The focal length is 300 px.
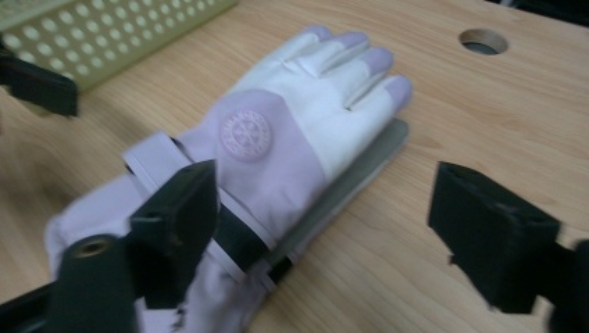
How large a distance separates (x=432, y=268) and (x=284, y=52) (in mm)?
176

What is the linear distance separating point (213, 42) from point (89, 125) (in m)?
0.158

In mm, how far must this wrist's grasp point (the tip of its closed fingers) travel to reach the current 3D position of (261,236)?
47

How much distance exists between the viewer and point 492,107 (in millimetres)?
266

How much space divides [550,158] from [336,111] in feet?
0.605

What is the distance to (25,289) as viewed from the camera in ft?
0.640

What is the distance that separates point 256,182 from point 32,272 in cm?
17.1

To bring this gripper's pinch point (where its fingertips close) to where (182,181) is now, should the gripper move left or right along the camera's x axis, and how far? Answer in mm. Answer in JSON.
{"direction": "left", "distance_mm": 39}

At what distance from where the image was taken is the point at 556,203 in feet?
0.693

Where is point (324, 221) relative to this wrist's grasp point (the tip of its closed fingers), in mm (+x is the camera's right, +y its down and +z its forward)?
(10, 25, 75)

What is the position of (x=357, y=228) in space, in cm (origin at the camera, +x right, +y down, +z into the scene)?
(4.5, 4.2, 20.8)

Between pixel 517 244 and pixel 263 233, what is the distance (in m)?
0.103

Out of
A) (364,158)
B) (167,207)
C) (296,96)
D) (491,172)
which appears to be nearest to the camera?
(167,207)

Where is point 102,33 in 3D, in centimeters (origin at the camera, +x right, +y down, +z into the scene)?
(-18.3, -12.8, 28.7)

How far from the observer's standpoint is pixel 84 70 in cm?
29.2

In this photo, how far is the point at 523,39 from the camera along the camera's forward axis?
32.1cm

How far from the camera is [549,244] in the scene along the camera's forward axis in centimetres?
6.5

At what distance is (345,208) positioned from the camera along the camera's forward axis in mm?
217

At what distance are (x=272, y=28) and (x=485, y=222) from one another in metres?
0.342

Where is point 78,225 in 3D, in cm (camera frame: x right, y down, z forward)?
(-11.1, 3.0, 15.4)

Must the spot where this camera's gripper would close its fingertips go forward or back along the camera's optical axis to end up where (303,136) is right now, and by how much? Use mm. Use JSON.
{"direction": "forward", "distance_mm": 62}

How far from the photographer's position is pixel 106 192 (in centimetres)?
16.4

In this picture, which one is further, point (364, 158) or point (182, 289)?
point (364, 158)

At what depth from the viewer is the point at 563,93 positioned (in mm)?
272

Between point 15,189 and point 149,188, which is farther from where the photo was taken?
point 15,189

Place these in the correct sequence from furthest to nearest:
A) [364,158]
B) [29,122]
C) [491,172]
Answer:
[29,122] → [491,172] → [364,158]

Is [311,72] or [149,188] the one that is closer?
[149,188]
